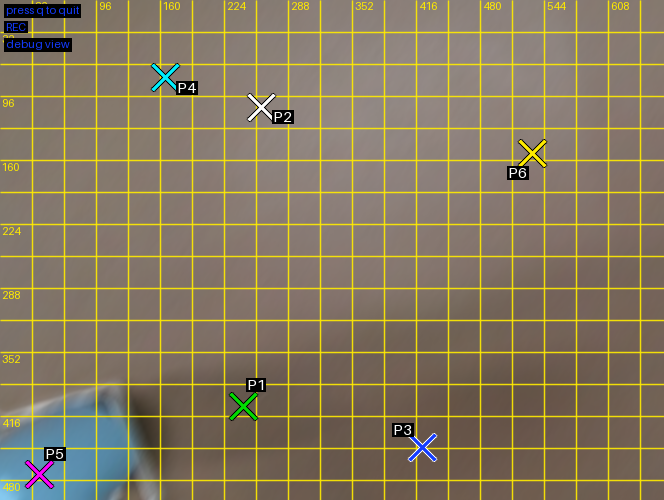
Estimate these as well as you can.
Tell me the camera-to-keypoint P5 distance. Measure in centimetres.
roughly 46.4 centimeters
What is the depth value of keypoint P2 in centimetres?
roughly 55.4 centimeters
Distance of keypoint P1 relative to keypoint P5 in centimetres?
roughly 16.4 centimeters
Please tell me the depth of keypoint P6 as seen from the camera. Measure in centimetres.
roughly 53.2 centimeters
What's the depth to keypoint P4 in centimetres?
roughly 56.1 centimeters
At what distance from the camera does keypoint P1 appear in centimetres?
roughly 58.0 centimeters
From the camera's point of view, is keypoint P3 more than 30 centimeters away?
yep
